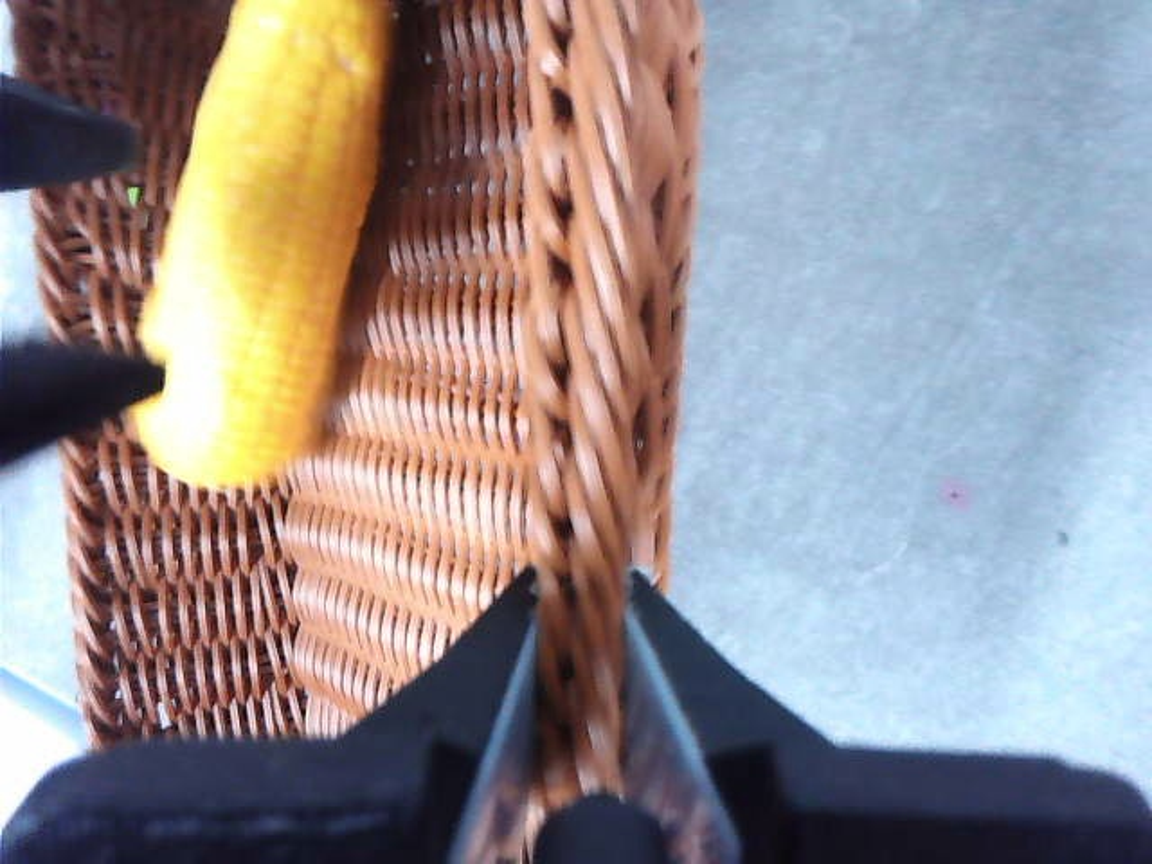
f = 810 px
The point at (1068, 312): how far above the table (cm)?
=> 0.0 cm.
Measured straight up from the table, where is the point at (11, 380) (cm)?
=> 20.3 cm.
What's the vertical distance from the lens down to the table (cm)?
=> 32.6 cm.
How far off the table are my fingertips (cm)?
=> 20.0 cm.
